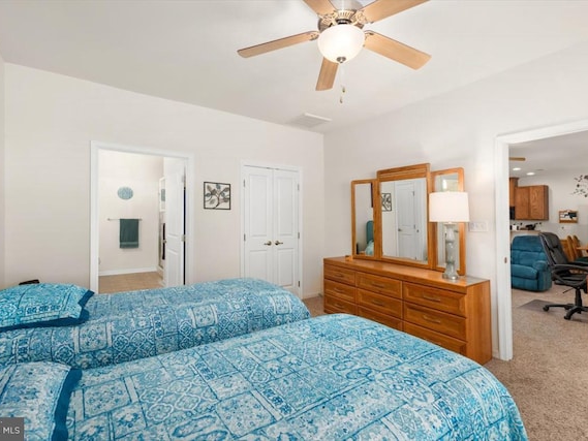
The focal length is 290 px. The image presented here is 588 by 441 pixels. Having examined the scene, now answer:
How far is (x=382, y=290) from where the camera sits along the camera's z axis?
3.24 meters

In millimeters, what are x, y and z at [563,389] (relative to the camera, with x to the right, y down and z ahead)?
(2038, 1284, 2281)

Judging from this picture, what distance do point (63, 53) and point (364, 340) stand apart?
321 centimetres

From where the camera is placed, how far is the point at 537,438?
1791 mm

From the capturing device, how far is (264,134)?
4.18 meters

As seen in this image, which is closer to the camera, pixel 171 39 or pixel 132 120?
pixel 171 39

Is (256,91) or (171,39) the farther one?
(256,91)

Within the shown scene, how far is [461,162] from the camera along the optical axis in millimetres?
3118

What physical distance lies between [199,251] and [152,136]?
1.47 metres

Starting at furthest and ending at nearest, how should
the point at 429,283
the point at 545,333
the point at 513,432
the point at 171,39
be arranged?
1. the point at 545,333
2. the point at 429,283
3. the point at 171,39
4. the point at 513,432

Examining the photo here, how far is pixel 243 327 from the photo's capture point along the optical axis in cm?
202

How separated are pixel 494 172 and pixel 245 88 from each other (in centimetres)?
263

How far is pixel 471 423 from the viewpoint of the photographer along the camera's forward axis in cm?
106

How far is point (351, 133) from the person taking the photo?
4349 mm

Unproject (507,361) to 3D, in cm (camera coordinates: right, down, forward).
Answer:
(195, 129, 273)

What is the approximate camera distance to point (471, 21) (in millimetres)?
2070

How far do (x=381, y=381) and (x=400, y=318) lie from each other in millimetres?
2106

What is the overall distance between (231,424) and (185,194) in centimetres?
311

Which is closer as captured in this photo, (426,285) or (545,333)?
(426,285)

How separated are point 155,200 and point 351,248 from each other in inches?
199

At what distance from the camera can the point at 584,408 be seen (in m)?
2.07

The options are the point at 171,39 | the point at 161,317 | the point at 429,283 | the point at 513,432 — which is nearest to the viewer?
the point at 513,432

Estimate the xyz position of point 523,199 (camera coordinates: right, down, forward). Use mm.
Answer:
(5853, -530, 7666)
